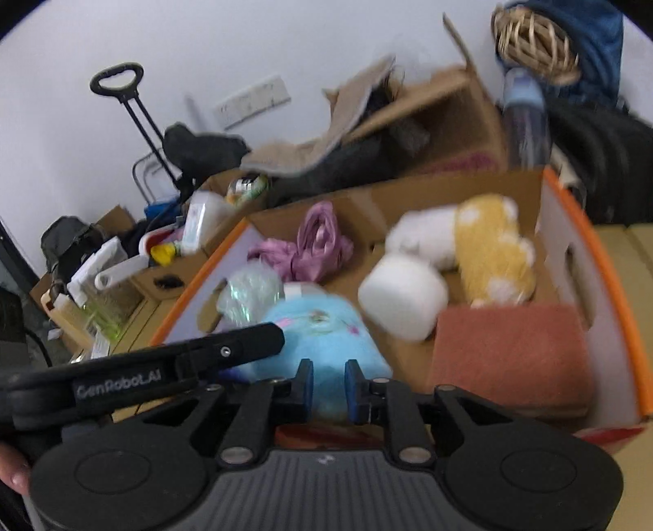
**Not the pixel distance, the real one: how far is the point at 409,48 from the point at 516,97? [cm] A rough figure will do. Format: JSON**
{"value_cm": 37}

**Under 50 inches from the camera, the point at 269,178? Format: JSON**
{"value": true}

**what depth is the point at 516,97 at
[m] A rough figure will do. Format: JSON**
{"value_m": 0.30}

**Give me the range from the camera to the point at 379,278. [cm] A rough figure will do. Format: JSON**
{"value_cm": 20}

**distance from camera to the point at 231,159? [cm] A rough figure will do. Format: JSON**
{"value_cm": 67}

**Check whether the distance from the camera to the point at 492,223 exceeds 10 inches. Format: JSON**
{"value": false}

